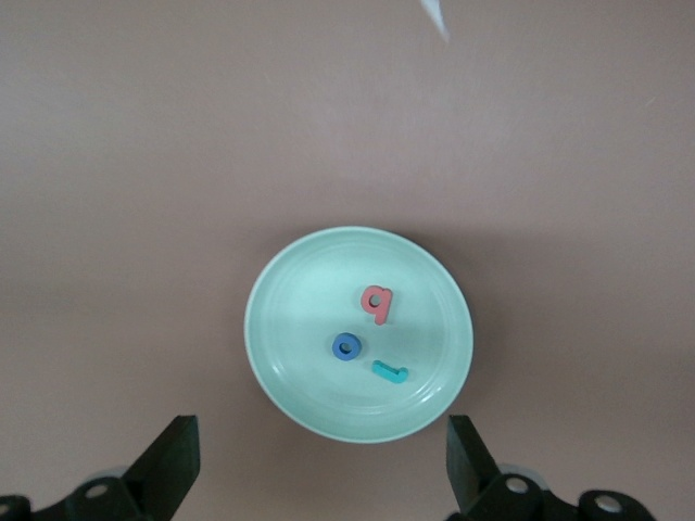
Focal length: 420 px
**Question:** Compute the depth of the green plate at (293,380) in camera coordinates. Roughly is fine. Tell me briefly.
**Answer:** It's 16 inches away.

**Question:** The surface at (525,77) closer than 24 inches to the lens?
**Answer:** yes

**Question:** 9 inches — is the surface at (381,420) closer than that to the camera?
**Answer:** no

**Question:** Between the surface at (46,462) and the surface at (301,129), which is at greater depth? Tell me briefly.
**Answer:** The surface at (46,462) is the more distant one.

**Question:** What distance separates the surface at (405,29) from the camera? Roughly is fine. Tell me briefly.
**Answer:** Roughly 13 inches from the viewpoint.

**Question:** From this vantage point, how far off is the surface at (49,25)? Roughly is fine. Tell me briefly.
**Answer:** 14 inches, roughly.

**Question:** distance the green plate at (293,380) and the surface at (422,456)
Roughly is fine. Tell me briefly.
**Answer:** Around 6 inches, point to point.

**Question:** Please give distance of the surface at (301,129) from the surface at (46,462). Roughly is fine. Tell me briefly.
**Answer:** Around 19 inches, point to point.

